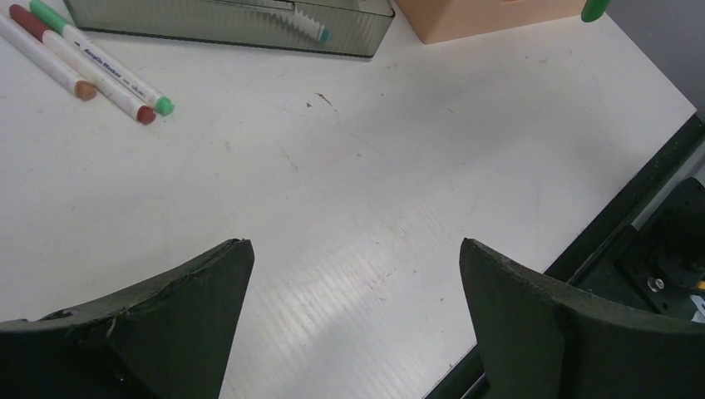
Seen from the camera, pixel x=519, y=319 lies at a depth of 3.7 inches.
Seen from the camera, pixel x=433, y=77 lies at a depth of 14.3 inches.
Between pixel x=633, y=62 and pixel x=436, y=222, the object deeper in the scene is pixel x=633, y=62.
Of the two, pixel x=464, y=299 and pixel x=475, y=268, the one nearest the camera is pixel x=475, y=268.
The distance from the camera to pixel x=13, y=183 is 8.7 inches.
